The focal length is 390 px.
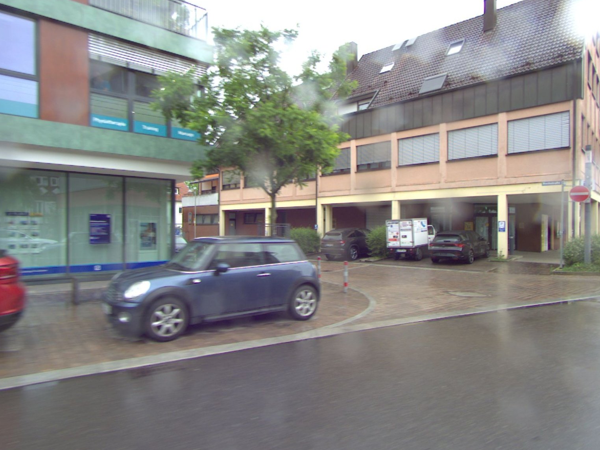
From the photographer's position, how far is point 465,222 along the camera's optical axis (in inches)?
980

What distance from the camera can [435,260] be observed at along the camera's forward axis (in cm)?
1831

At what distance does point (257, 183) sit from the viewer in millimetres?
10101

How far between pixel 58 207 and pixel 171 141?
368cm

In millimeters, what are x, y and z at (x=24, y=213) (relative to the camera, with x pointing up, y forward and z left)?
(313, 9986, 7436)

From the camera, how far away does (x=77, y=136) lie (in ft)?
30.4

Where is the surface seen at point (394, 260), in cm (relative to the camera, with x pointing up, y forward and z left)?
(-170, 1943, -461)

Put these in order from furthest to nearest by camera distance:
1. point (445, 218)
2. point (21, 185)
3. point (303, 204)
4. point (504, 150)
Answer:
point (303, 204) > point (445, 218) > point (504, 150) > point (21, 185)

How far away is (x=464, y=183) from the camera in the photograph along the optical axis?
20216mm

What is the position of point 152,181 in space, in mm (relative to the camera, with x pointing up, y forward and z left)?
(1469, 13173, 5132)

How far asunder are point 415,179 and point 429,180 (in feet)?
2.44

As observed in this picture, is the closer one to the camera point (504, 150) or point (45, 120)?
point (45, 120)

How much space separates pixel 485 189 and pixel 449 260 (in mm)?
4298

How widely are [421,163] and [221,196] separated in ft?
61.8

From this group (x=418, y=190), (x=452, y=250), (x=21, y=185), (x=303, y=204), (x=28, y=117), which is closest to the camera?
(x=28, y=117)

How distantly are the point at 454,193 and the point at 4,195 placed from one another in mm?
19117

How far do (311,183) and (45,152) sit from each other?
20.1m

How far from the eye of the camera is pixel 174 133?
11.2 m

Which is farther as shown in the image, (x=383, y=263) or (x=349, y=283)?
(x=383, y=263)

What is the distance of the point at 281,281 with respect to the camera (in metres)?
6.53

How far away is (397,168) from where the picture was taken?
22.6 meters

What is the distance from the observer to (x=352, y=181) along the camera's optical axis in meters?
24.4

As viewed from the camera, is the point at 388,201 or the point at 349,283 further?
the point at 388,201
